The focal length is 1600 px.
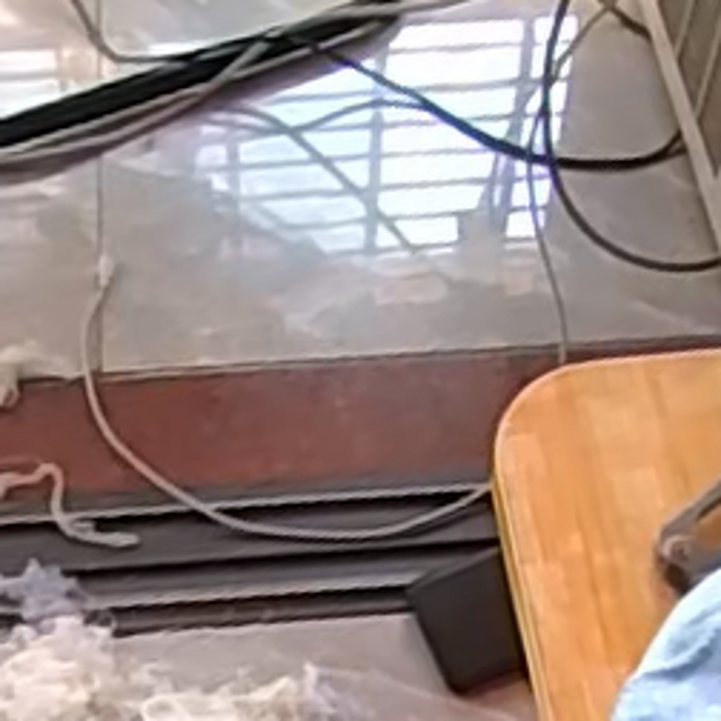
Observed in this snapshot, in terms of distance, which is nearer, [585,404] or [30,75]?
[585,404]

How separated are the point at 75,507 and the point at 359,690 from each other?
215mm

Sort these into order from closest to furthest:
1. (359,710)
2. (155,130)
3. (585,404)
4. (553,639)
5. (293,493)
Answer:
1. (553,639)
2. (585,404)
3. (359,710)
4. (293,493)
5. (155,130)

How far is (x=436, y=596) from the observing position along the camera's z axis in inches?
37.31

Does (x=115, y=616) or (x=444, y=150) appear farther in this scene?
(x=444, y=150)

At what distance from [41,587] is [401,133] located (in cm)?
48.4

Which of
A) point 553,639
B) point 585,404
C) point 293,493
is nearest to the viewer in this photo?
point 553,639

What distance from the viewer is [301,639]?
3.081 ft

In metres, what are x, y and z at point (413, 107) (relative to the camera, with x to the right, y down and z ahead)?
(0.040, -0.191, 1.215)

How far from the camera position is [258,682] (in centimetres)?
91.4

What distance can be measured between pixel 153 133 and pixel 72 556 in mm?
375

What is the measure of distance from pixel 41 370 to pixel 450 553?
11.83 inches

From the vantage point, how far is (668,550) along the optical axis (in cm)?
39.1

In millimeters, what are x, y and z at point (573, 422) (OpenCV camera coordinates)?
(57, 16, 424)

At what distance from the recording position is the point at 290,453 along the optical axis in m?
1.02

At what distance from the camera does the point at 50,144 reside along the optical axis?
1.20 m

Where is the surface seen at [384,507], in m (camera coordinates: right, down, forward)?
(0.015, 0.092, 0.994)

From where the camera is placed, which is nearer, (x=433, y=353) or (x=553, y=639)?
(x=553, y=639)

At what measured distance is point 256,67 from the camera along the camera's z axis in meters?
1.22

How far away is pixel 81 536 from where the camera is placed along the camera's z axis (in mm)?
975

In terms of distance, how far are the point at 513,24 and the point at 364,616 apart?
0.51 m

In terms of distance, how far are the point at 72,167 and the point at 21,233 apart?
16.4 cm

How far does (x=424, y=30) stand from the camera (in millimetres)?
1210
